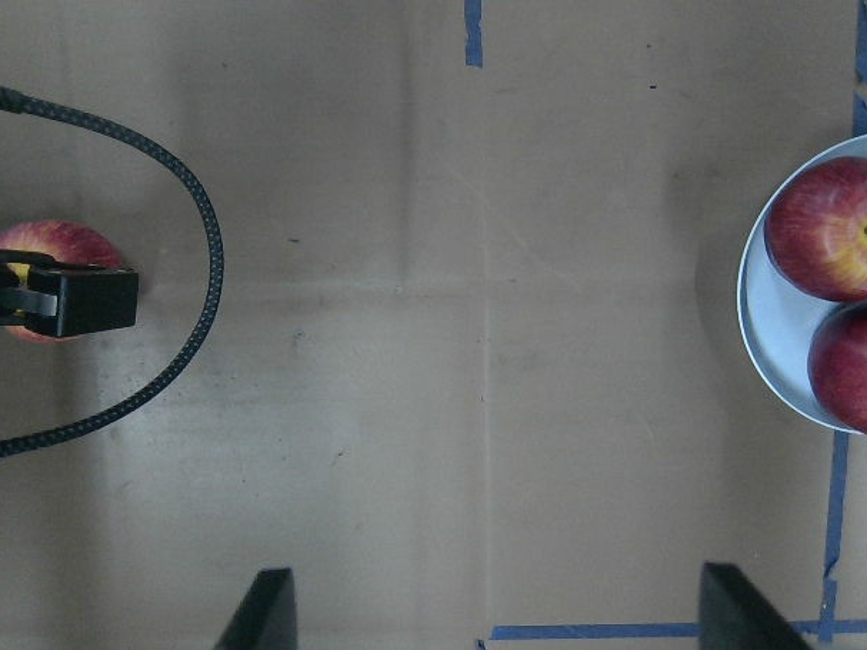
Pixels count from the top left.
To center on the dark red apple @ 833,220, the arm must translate right.
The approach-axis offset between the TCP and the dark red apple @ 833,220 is nineteen centimetres.
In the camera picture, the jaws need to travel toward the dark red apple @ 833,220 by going up.
